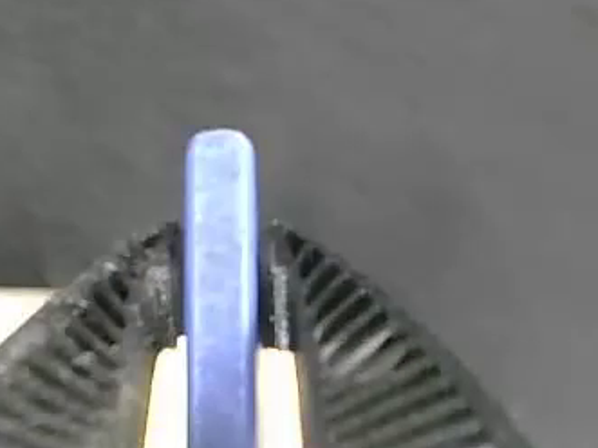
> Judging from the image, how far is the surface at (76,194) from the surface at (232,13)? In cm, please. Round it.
5 cm
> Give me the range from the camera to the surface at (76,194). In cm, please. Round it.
17 cm
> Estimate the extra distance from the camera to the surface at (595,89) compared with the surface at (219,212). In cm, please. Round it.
8 cm
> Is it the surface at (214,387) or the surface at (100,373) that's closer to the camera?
the surface at (100,373)
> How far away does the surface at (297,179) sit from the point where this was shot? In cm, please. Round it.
18 cm
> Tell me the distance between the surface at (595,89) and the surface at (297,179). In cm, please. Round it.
8 cm
